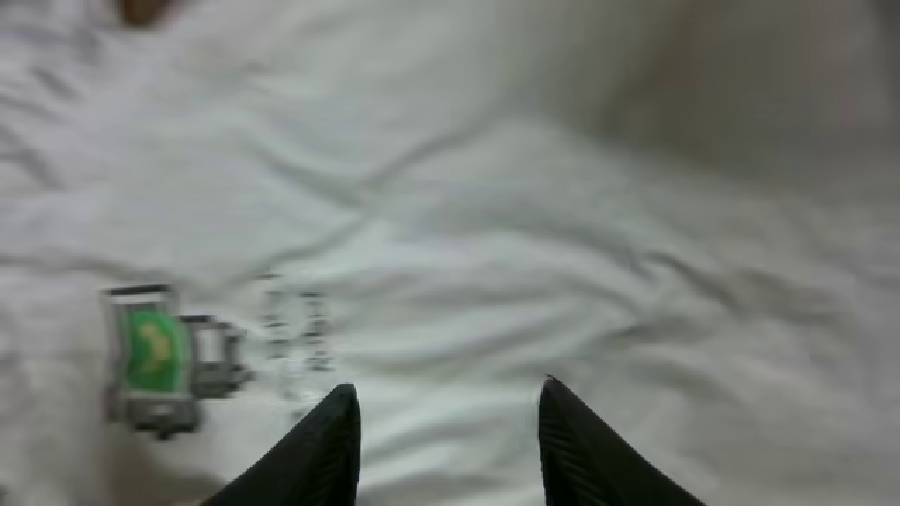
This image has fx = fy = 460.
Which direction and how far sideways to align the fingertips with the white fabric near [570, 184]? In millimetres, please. 57 mm to the right, more or less.
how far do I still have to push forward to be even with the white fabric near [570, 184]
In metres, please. About 0.135 m along the axis.
